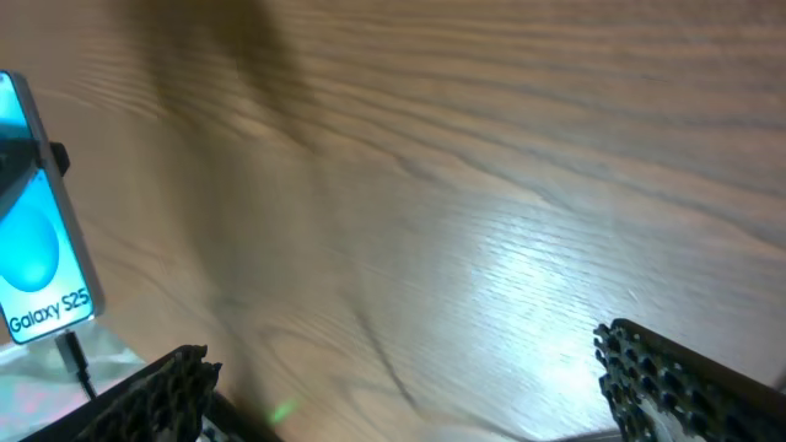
gripper advance to level with the phone	10.9 centimeters
lateral gap to the phone	left by 18.8 centimeters
